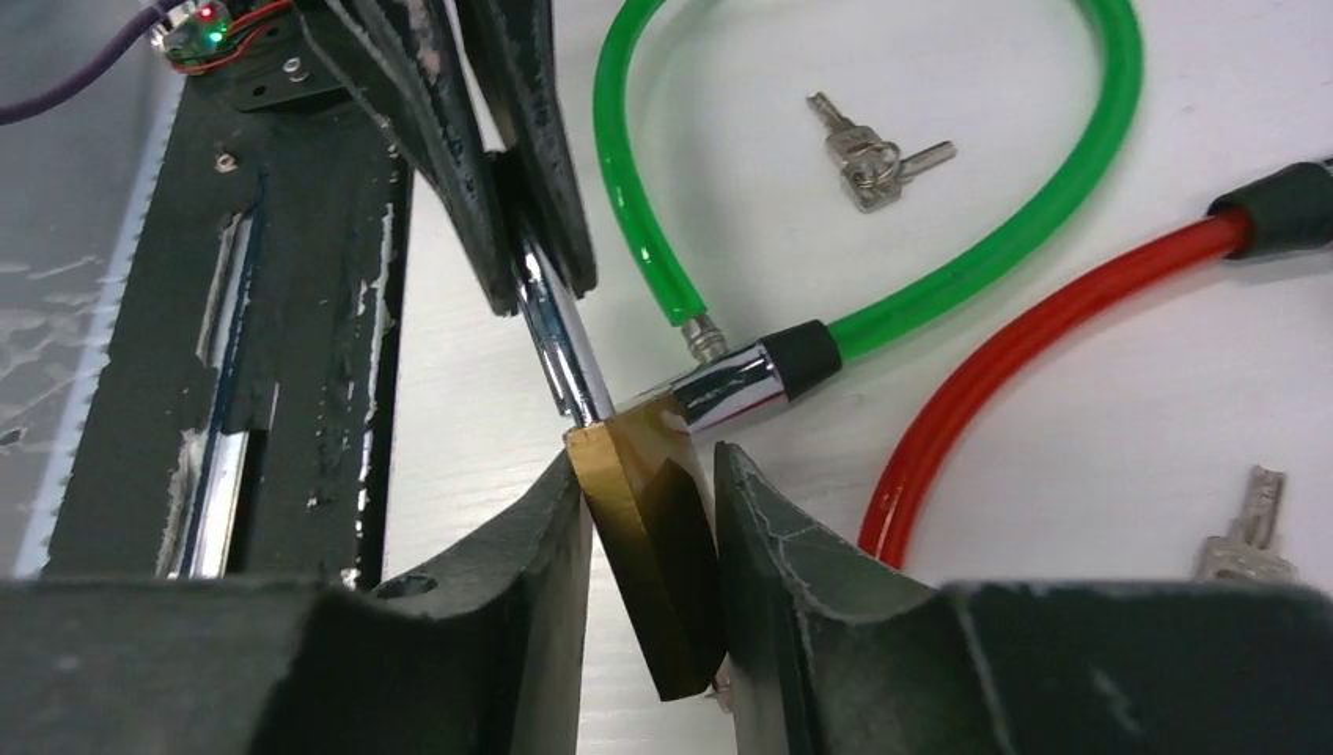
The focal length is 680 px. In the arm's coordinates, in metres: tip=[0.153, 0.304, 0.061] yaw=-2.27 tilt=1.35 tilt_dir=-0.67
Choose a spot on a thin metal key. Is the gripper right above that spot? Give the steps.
Thin metal key: pixel (1237, 557)
Spot straight below the gripper: (655, 456)
Offset right in the image ~ 0.136 m
Offset up in the image ~ -0.017 m
Image right, in the arm's axes = (cos(yaw), sin(yaw)) = (cos(-2.27), sin(-2.27)) = (-0.644, -0.765)
Image up, in the arm's axes = (-sin(yaw), cos(yaw)) = (0.765, -0.644)
Move = offset right * image right + offset up * image up = 0.136 * (-0.644, -0.765) + (-0.017) * (0.765, -0.644) = (-0.101, -0.093) m
Goal = tip + move = (0.153, 0.304) + (-0.101, -0.093) = (0.052, 0.211) m
Length of the move = sqrt((-0.101)**2 + (-0.093)**2) = 0.137 m
Lined up (within 0.02 m)? 0.137 >= 0.02, so no
